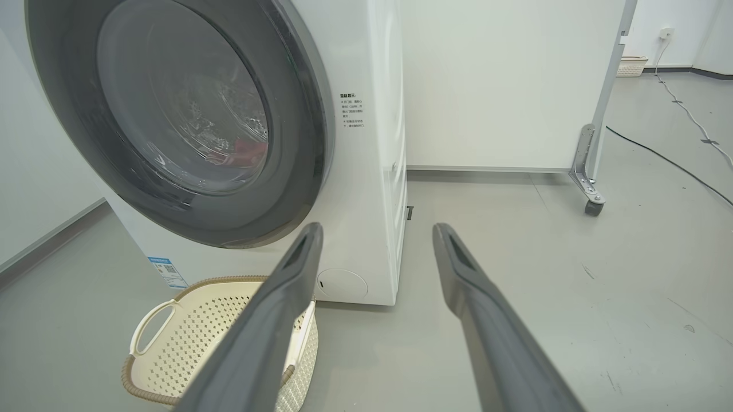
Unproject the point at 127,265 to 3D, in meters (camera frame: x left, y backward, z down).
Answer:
(0.707, -0.820, 0.185)

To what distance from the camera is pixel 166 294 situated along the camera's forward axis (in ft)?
2.33

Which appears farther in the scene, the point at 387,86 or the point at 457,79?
the point at 457,79

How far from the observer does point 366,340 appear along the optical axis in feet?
1.84

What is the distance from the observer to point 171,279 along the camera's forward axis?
666 mm

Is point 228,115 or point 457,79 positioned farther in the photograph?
point 457,79

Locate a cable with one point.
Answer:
[670, 162]

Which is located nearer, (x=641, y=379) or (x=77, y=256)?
(x=641, y=379)

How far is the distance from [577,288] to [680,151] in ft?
3.38

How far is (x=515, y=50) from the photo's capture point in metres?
0.75

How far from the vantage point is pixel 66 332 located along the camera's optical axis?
632mm

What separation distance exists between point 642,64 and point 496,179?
2.38 m

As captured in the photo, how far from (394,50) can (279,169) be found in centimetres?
28.3

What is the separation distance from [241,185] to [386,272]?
29.9 cm

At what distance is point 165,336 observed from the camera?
0.48 meters

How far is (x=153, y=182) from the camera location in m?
0.48

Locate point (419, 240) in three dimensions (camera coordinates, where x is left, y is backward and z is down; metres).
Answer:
(-0.154, -0.799, 0.102)

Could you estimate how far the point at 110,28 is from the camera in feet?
1.22
